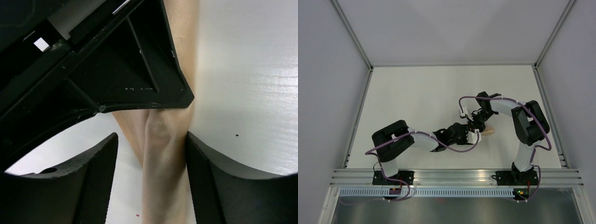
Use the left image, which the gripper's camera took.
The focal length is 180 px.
Question: What's the straight-line gap from fingertip to the napkin at x=167, y=158?
(a) 2.4 cm
(b) 5.3 cm
Answer: a

